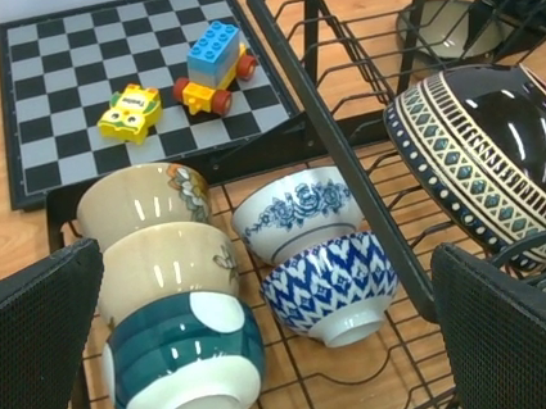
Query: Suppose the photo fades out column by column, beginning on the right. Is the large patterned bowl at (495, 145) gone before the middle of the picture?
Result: yes
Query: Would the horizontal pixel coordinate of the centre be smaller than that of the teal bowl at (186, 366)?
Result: no
